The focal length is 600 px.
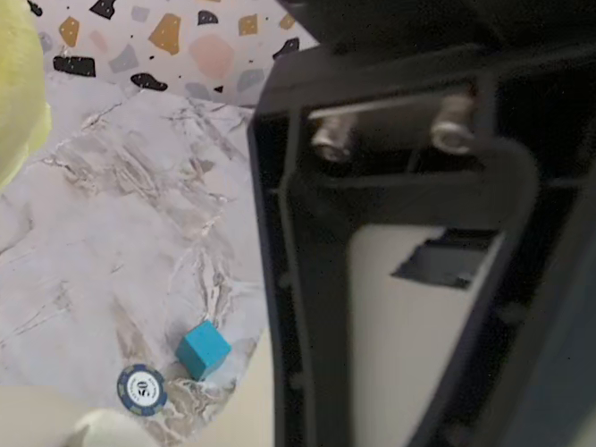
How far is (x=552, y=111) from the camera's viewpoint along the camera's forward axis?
0.10 meters

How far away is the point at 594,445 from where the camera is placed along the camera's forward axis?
93 millimetres

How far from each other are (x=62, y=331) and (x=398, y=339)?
43.7cm

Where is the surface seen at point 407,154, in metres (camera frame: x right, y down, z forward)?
(0.017, -0.011, 0.115)

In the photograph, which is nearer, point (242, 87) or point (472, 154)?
point (472, 154)

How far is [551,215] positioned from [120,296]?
0.48 metres

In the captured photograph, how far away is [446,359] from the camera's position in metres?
0.10

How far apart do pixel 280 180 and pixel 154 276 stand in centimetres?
45.4

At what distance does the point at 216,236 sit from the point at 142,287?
0.329 ft

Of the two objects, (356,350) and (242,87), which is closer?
(356,350)

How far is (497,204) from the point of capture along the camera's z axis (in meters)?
0.10

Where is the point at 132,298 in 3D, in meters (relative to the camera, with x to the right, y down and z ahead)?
(-0.145, 0.065, 0.534)

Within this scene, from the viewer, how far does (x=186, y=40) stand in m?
0.71

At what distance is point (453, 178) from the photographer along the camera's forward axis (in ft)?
0.35

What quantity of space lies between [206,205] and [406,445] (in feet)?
1.77

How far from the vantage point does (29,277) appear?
1.641 feet

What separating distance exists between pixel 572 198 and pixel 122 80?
0.71 m

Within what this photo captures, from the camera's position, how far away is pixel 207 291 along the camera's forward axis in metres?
0.57

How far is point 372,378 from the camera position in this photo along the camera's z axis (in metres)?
0.11

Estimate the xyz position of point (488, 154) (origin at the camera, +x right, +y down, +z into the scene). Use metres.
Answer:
(0.025, -0.010, 0.100)
